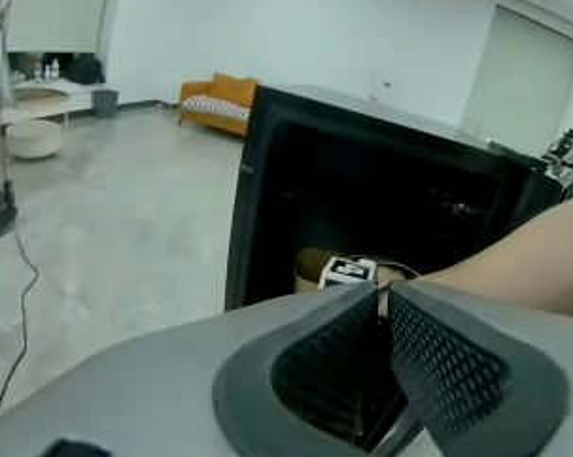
> How far is it from the spot at x=125, y=146 over to the fridge at x=271, y=187? In meters, please.
2.94 metres
> How far is it from the spot at x=439, y=61 over to the spot at x=348, y=38? In meters, please.
1.29 metres
> How far is it from the spot at x=178, y=55 over to the spot at x=309, y=68? In meters, please.
1.98 metres
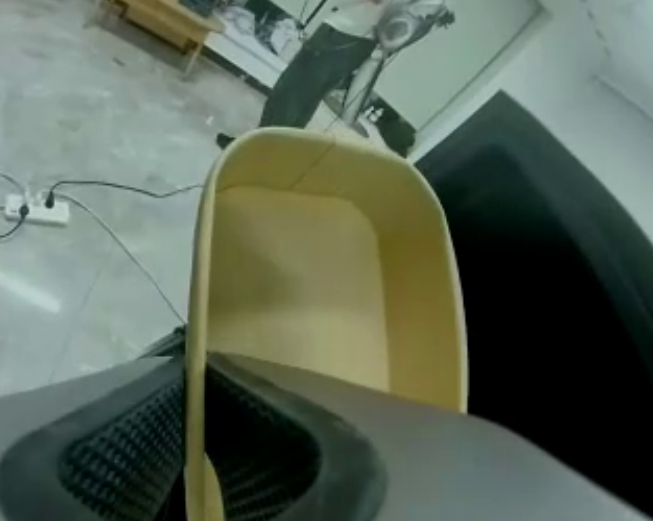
> How far is it from the container at x=322, y=278 over to the spot at x=328, y=71? In meters, please.
1.59 metres
> How far is it from the spot at x=13, y=32 over to the spot at x=265, y=290? In meters, please.
2.09 metres
> How far is it from the spot at x=320, y=53 over to the spot at x=305, y=426? In meters, please.
1.67 metres
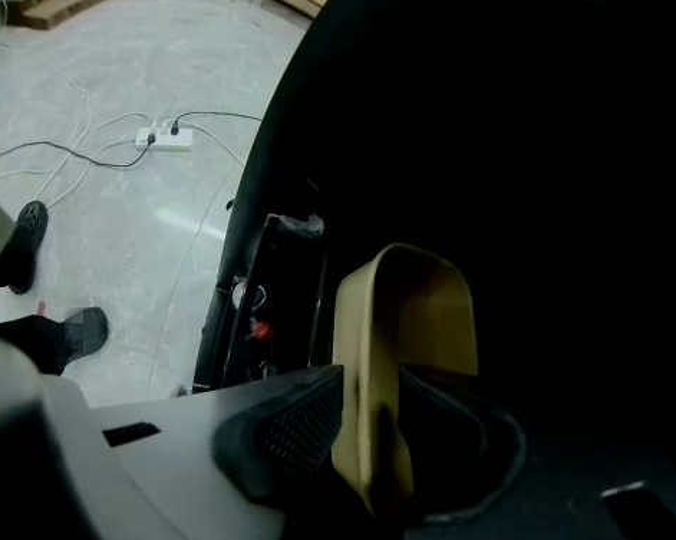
> How far is it from the spot at x=231, y=197 over to the spot at x=180, y=286? In meters, please.
0.37 metres
> How far is it from the spot at x=243, y=115 over to the spot at x=200, y=145? In meters, please.
0.28 metres
> How far is it from the spot at x=185, y=303 over to the spot at x=243, y=128? In meters, please.
0.77 metres
